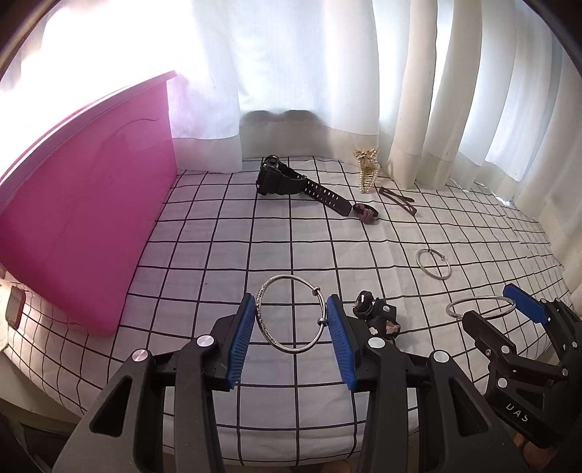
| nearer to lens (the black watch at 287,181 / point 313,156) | black watch at 287,181 |
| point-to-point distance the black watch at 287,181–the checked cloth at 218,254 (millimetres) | 122 |
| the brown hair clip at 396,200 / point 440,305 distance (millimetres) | 176 |
